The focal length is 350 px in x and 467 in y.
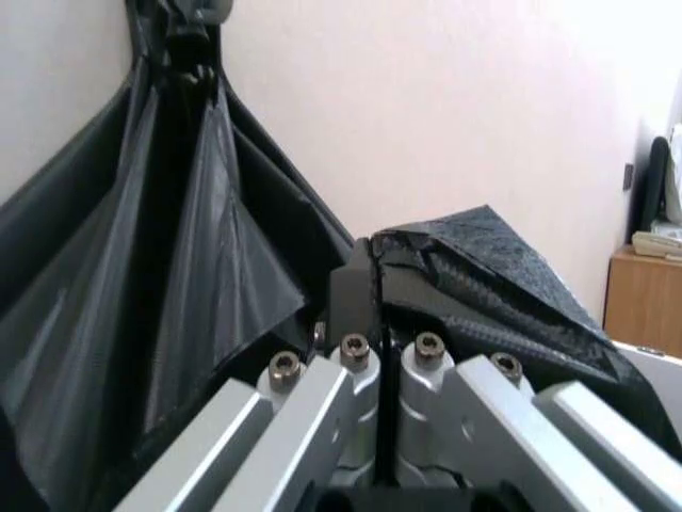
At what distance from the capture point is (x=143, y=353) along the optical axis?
0.169 m

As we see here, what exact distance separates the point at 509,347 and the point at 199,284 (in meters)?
0.151

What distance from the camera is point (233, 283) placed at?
7.82 inches

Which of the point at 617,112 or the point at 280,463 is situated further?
the point at 617,112

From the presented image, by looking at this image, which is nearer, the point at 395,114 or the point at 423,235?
the point at 423,235

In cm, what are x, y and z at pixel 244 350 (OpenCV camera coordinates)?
(-5.1, 3.6, 18.7)

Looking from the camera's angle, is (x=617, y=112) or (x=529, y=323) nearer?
(x=529, y=323)

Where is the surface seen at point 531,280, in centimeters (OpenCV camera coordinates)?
(6.8, 0.5, 12.3)

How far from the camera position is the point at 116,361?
15.6cm

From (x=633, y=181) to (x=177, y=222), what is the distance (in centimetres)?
196.4

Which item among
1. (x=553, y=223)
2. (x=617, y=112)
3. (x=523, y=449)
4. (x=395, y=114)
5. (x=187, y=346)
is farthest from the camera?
(x=617, y=112)

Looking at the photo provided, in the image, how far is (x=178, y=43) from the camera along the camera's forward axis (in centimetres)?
20.4

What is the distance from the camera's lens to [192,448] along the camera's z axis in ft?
0.224

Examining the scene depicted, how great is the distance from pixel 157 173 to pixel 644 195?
7.388 feet

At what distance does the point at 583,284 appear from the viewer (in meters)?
1.182

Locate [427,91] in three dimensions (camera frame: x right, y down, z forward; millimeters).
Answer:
(116, -166, 452)

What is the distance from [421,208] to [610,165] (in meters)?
1.157

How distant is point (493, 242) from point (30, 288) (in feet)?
0.677

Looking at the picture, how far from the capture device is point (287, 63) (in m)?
0.307

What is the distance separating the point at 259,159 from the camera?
24.0 cm

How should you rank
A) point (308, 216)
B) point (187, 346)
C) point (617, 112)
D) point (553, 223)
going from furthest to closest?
point (617, 112), point (553, 223), point (308, 216), point (187, 346)

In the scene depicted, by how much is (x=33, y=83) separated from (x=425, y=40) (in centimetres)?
39.8

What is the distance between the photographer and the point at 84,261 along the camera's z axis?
16.4 cm
